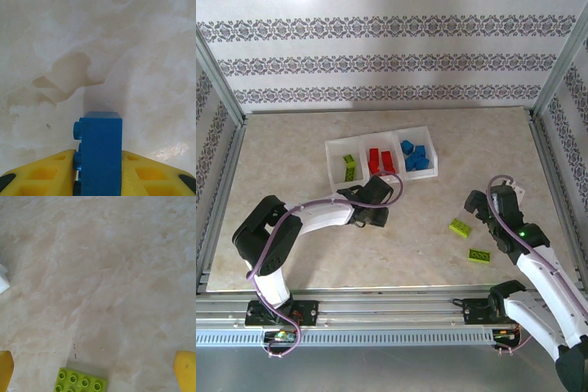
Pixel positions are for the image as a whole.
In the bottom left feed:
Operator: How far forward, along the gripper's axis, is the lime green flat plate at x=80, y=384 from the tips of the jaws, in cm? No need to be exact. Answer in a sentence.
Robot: The along-axis distance from the fingertips to the lime green flat plate at x=80, y=384 works out to 7cm.
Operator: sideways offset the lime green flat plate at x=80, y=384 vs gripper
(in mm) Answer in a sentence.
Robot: The left-right offset of the lime green flat plate at x=80, y=384 with respect to the end effector is 15mm left.
